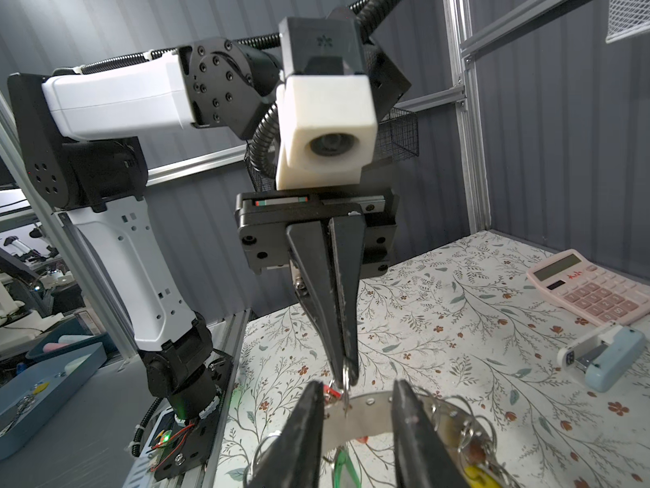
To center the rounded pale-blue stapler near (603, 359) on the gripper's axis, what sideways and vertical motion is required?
right by 29.4cm / down by 18.0cm
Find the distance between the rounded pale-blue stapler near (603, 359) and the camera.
32.5cm
